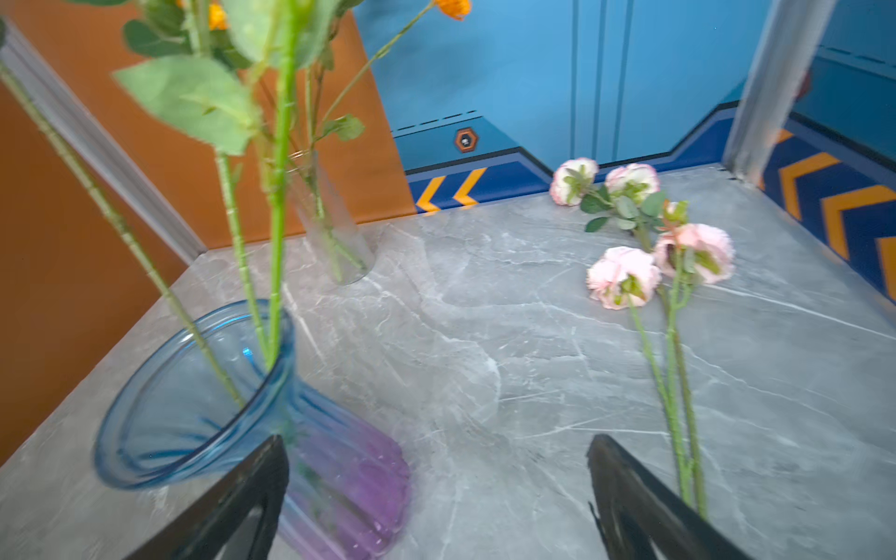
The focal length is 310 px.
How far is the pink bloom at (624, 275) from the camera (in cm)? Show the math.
Actual size: about 6.8 cm
Edge pixels: (624, 247), (624, 307)
Size in pixels = 307 - 247 = 60 px
Depth = focal length * actual size / size in pixels = 310 * 6.8 / 60 = 35.1 cm
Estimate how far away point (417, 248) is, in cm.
57.5
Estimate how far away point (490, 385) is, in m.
0.356
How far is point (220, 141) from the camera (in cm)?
13.4
